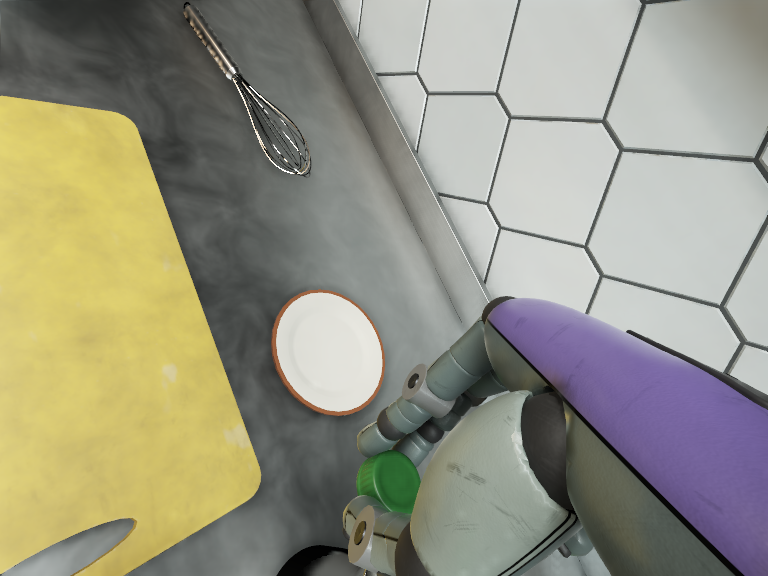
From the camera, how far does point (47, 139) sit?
32.5 cm

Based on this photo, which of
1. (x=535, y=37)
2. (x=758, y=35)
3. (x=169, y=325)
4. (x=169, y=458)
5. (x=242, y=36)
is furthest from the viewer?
(x=242, y=36)

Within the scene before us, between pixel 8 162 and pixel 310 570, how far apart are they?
387mm

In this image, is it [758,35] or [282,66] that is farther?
[282,66]

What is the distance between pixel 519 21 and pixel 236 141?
1.273 ft

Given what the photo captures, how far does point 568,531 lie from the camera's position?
0.240 feet

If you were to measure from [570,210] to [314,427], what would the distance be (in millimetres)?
399

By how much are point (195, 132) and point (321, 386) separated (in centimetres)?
31.9

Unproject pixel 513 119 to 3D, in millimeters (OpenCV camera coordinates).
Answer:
(174, -226, 517)

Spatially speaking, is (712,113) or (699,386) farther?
(712,113)

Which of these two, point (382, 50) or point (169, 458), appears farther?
point (382, 50)

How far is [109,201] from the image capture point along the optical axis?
33.5 cm

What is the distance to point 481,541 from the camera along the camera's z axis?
7.7 centimetres

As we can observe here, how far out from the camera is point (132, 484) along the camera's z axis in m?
0.26

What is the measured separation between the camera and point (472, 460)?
0.08m

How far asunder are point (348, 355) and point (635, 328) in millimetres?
342

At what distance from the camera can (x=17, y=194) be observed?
29.5cm

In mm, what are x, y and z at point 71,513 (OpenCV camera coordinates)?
(-195, 140, 240)

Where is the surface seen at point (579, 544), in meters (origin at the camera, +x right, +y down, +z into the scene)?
(0.053, 0.070, 0.105)

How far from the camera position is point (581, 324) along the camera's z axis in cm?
9.0

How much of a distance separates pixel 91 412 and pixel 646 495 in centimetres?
32.6

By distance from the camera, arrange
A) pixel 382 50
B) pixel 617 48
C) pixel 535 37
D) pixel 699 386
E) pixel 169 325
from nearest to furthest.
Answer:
pixel 699 386
pixel 169 325
pixel 617 48
pixel 535 37
pixel 382 50

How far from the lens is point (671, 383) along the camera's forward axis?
0.06m
